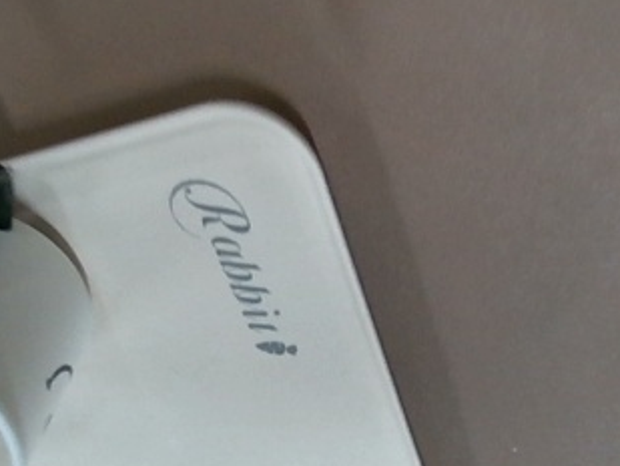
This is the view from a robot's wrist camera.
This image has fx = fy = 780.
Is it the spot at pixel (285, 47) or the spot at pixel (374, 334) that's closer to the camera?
spot at pixel (285, 47)
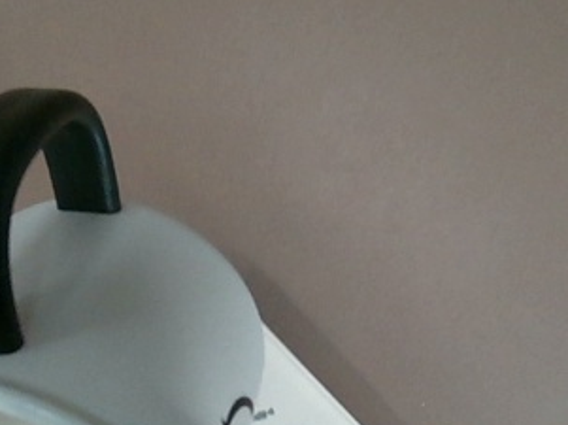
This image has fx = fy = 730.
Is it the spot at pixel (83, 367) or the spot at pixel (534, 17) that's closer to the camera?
spot at pixel (83, 367)
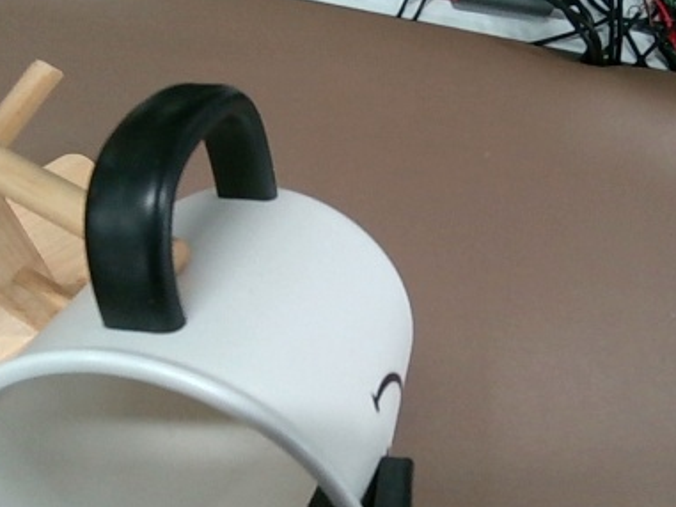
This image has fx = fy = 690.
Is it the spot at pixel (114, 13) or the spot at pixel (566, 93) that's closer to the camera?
spot at pixel (114, 13)
